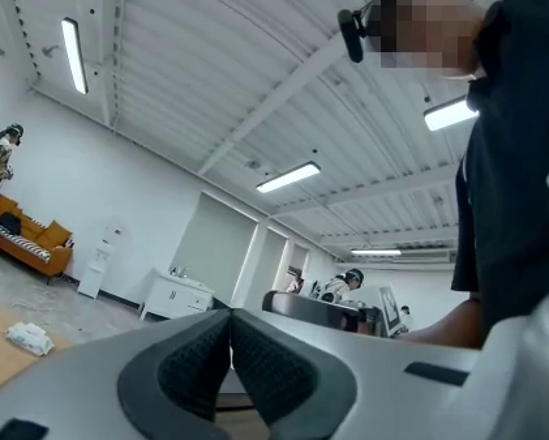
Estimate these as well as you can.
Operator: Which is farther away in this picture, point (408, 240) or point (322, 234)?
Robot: point (322, 234)
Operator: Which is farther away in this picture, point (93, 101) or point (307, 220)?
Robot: point (307, 220)
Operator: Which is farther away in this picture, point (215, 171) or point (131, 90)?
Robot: point (215, 171)
